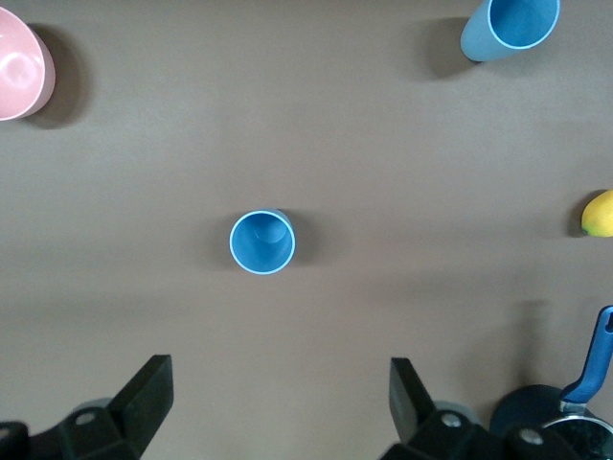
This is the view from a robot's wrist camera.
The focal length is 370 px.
1. If the end effector travels 76 centimeters straight along where it's pointed, does it stop short of the cup at (262, 239)? (yes/no)
no
2. Relative to my fingertips, how far to the side is the cup at (262, 239) (centimetres)? Roughly is fine. Reply in plain English.
Should be 5 centimeters to the left.
